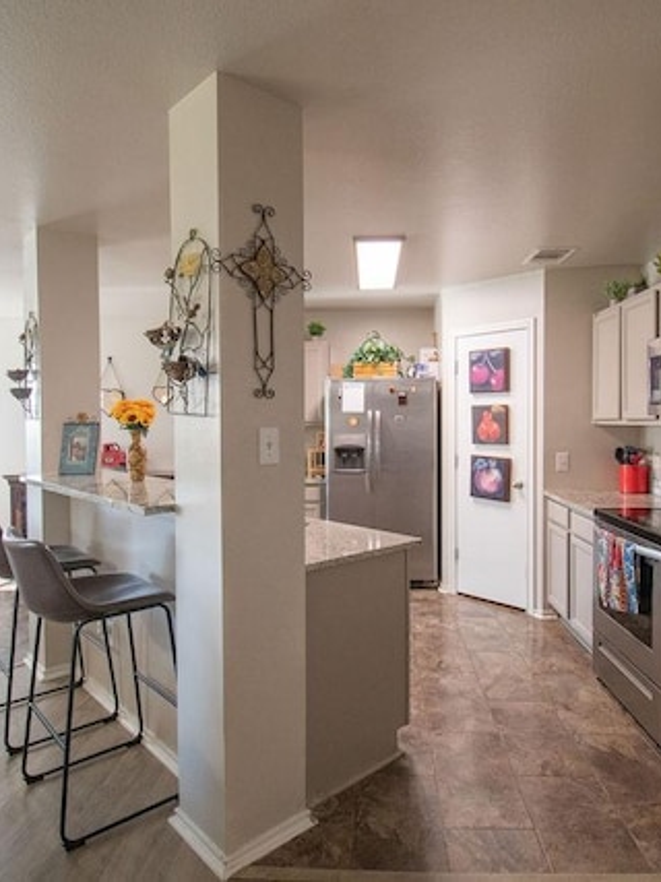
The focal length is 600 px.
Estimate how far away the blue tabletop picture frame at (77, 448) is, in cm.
324.4
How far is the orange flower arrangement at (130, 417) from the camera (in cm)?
285.4
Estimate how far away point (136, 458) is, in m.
2.906
